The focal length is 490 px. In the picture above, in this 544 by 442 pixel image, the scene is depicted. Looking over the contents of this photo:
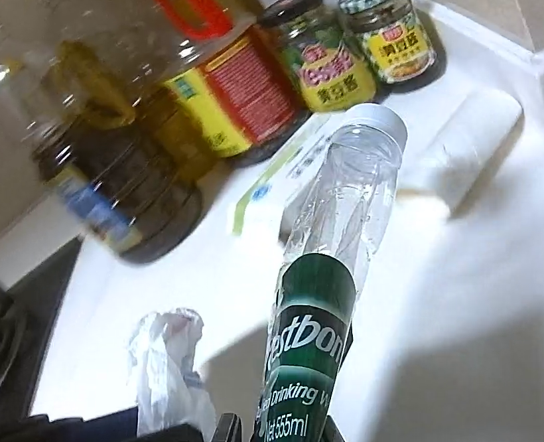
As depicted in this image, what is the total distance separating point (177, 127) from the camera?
49.7cm

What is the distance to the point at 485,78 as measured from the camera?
1.186ft

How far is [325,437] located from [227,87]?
38.0 centimetres

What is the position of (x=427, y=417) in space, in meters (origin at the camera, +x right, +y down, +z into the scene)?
(0.072, 0.088, 0.207)

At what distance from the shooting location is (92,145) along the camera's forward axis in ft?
1.34

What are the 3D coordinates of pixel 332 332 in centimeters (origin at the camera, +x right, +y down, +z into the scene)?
(1.4, 2.6, 11.2)

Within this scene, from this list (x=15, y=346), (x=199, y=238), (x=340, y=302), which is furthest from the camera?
(x=15, y=346)

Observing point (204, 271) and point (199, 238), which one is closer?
point (204, 271)

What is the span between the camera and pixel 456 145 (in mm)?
299

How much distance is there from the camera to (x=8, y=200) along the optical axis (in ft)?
2.33

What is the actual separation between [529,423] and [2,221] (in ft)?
2.58

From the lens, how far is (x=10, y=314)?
1.875ft

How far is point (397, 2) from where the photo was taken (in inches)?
15.87

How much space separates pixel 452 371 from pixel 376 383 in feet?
0.13

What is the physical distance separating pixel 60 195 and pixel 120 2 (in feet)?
0.62

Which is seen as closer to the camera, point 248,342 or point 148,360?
point 148,360

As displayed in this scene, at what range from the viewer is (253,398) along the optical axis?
0.27 m

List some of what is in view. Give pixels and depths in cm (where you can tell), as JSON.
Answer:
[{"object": "crushed clear plastic bottle", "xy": [317, 340]}, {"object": "towel", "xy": [168, 367], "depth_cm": 22.3}]
